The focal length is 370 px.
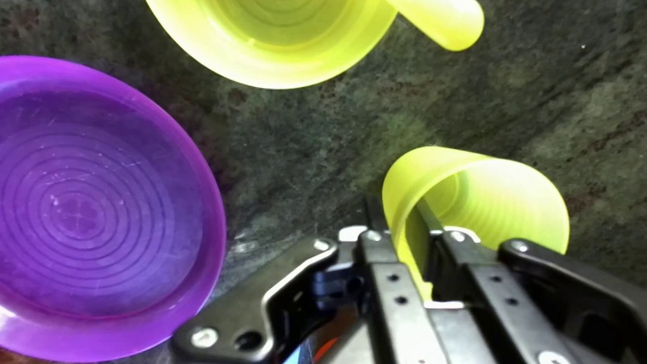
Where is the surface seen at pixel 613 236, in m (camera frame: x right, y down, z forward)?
(0.201, 0.037, 0.260)

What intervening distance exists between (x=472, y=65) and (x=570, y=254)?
0.153m

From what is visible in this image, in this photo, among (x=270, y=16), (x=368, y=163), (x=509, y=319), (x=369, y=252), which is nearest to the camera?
(x=509, y=319)

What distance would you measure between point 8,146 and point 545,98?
31.8cm

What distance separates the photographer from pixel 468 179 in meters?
0.230

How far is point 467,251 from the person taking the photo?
11.9 cm

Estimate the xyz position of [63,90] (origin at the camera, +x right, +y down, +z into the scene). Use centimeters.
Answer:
(-14.6, -5.2, 20.6)

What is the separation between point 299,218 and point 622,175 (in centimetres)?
21.6

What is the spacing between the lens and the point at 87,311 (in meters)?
0.249

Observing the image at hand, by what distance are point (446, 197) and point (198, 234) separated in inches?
6.33

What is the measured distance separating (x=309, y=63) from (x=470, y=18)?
3.12 inches

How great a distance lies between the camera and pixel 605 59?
0.733 feet

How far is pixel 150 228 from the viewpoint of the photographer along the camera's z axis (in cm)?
23.3

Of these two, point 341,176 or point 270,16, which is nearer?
point 270,16

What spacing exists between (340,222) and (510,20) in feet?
0.514

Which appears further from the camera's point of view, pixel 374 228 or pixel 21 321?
pixel 21 321

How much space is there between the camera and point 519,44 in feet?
0.714

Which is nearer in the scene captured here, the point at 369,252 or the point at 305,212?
the point at 369,252

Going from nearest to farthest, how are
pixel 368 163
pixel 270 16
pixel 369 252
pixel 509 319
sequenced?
pixel 509 319
pixel 369 252
pixel 270 16
pixel 368 163

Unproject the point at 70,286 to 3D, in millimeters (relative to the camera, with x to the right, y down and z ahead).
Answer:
(-166, 67, 241)

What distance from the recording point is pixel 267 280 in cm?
10.2

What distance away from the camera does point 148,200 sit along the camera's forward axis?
22.8 centimetres

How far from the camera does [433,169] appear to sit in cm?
16.4
